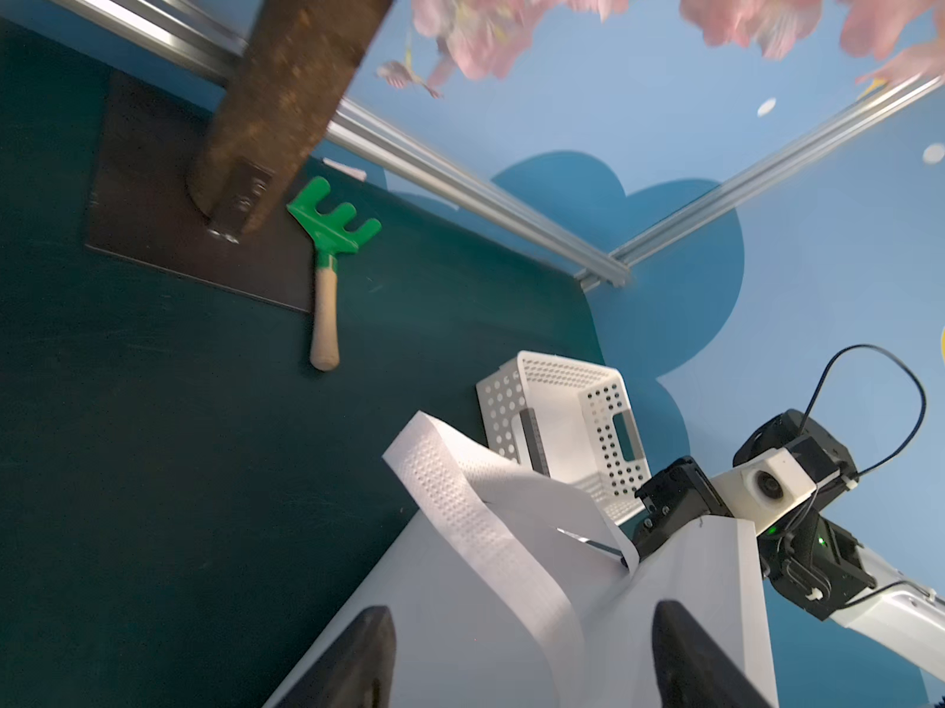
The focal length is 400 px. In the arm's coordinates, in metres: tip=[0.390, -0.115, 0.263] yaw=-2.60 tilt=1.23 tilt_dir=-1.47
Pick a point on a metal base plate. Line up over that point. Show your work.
Metal base plate: pixel (146, 219)
Going straight down, the gripper lands at: (202, 626)
Error right in the image ≈ -0.114 m
Error up in the image ≈ 0.220 m
Image right, in the arm's axes = (cos(yaw), sin(yaw)) = (cos(-2.60), sin(-2.60)) = (-0.857, -0.516)
Image up, in the arm's axes = (-sin(yaw), cos(yaw)) = (0.516, -0.857)
Move = error right · image right + error up · image up = -0.114 · (-0.857, -0.516) + 0.220 · (0.516, -0.857) = (0.211, -0.130) m
New position = tip + move = (0.390, -0.115) + (0.211, -0.130) = (0.601, -0.245) m
Length of the move = √(0.211² + (-0.130)²) = 0.248 m
Lined up to begin with (within 0.02 m)? 0.248 ≥ 0.02, so no
